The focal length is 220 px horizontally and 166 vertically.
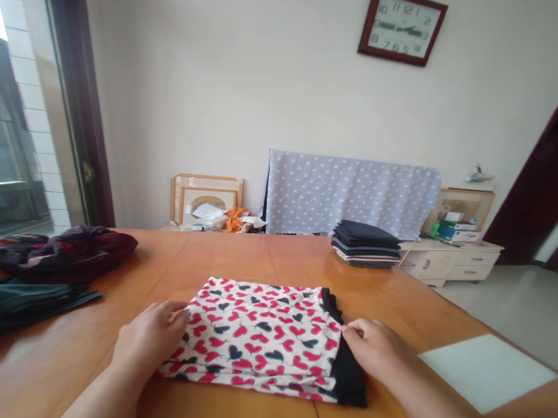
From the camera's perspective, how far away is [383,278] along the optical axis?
2.201 feet

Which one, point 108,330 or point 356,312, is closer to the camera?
point 108,330

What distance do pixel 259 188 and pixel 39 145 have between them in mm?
1228

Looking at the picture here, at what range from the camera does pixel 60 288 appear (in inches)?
18.07

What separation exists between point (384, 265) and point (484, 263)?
201.7cm

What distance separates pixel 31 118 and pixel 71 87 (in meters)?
0.363

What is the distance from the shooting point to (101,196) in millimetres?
1343

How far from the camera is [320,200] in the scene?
1.583 m

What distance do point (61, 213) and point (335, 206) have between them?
1777mm

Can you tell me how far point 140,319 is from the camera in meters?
0.330

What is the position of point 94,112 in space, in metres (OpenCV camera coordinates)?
(-0.944, -0.655, 1.179)

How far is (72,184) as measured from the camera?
127.6 cm

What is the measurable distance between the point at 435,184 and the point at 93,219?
7.861 ft

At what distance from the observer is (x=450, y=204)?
2142 mm

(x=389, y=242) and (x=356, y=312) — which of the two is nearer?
(x=356, y=312)

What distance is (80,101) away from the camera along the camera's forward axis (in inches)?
43.81

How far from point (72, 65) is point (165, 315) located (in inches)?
57.89

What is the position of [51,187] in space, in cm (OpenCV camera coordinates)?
(-133.3, -16.6, 132.6)

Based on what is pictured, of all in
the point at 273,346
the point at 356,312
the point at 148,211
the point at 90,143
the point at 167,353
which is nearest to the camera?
the point at 167,353

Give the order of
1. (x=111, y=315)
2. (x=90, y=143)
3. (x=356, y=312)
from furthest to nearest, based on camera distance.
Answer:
(x=90, y=143)
(x=356, y=312)
(x=111, y=315)

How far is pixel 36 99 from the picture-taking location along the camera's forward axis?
1131 millimetres

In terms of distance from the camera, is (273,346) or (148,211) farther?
(148,211)

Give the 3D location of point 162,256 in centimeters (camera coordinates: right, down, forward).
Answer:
(-37.5, 20.3, 71.0)
